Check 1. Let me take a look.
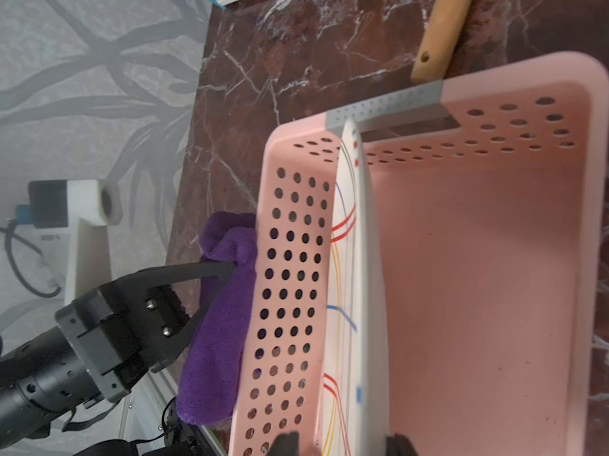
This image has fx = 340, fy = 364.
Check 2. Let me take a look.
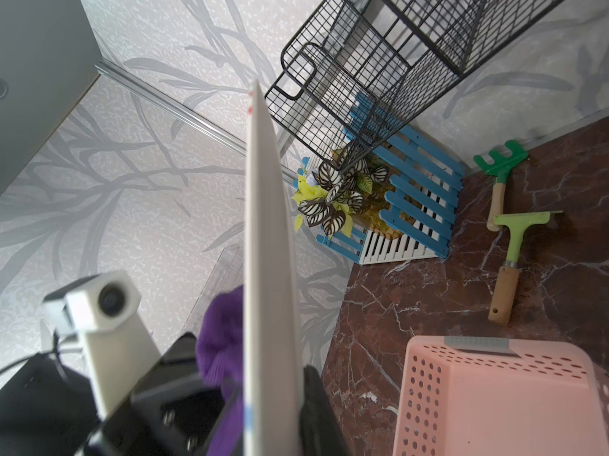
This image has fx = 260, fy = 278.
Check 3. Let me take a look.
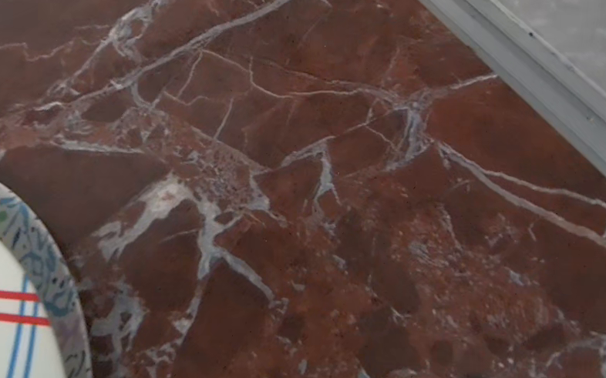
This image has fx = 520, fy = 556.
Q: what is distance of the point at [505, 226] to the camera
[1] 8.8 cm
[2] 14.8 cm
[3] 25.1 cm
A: [3]
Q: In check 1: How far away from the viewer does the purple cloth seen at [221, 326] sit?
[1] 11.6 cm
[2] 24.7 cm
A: [2]
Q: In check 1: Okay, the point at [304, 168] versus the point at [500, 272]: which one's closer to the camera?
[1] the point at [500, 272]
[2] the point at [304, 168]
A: [1]
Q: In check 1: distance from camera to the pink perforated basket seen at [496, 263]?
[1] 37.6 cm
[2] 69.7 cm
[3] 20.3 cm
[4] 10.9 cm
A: [3]
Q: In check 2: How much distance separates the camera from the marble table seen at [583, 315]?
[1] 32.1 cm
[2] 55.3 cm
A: [1]
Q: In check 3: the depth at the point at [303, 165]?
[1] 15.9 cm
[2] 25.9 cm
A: [2]
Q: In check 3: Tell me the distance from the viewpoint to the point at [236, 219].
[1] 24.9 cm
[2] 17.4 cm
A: [1]
